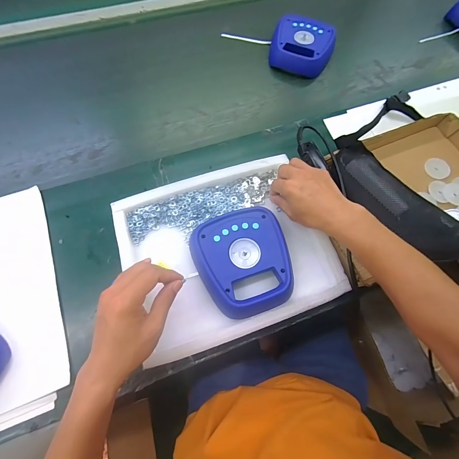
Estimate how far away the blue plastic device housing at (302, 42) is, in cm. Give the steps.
Endpoints: (272, 36), (331, 55)
True size ≈ 16.5 cm
Size in pixels = √((331 − 272)² + (55 − 36)²) = 62 px
Focal length ≈ 260 px
Distance from the camera = focal length × true size ÷ size in pixels = 260 × 16.5 ÷ 62 = 69.2 cm
